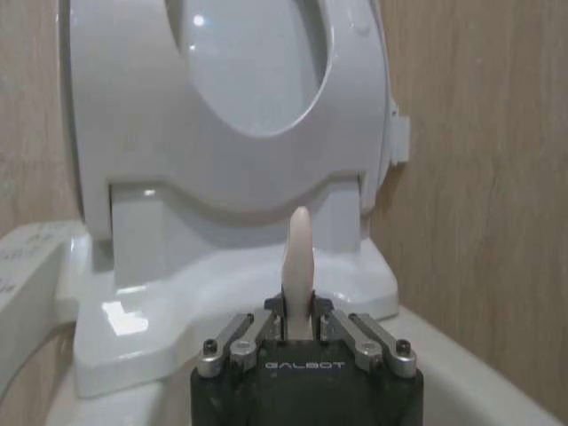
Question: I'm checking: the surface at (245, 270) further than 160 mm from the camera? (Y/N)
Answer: Y.

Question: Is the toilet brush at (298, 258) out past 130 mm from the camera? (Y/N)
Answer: Y.

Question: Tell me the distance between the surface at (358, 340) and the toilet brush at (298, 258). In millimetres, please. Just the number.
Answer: 57

